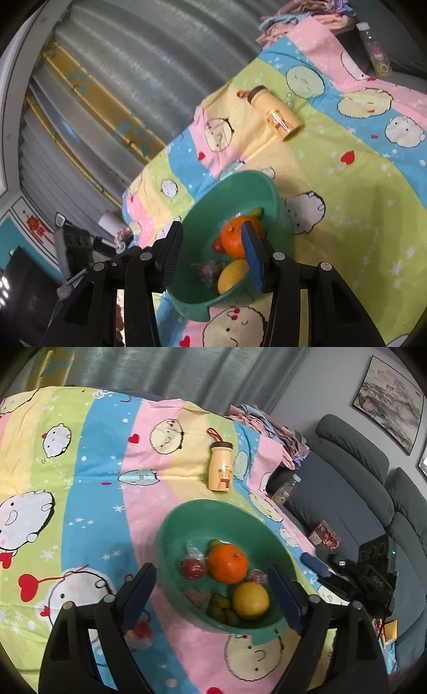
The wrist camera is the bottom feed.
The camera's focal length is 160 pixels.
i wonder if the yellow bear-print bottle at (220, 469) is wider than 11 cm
no
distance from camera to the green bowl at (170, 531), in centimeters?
20.6 cm
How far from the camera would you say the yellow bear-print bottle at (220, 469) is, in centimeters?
42.3 cm
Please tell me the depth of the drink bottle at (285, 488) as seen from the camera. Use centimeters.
67.2 cm
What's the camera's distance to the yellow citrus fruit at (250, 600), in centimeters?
19.4 cm
